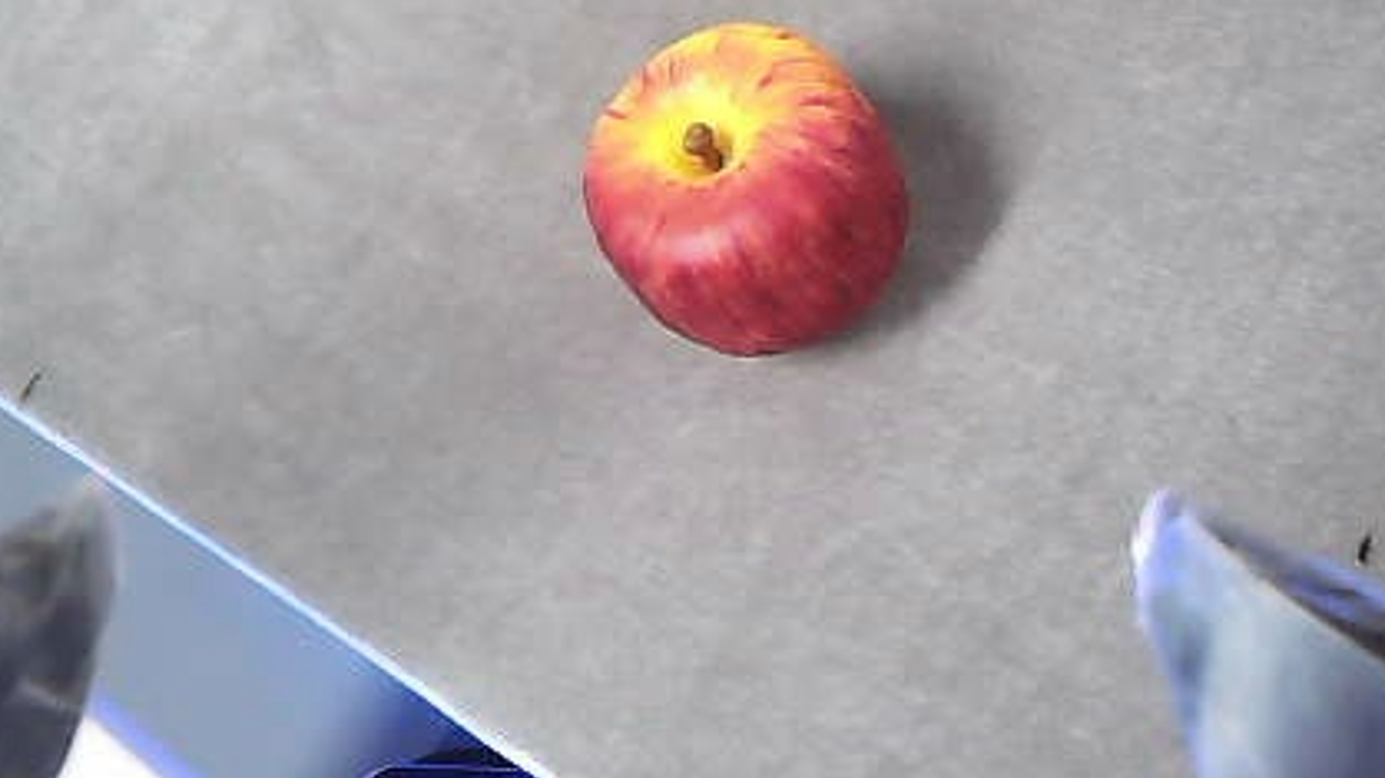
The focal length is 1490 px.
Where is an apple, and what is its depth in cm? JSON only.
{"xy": [747, 183], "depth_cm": 31.5}
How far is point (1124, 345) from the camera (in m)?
0.34
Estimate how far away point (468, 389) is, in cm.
39.1
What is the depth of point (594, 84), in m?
0.42
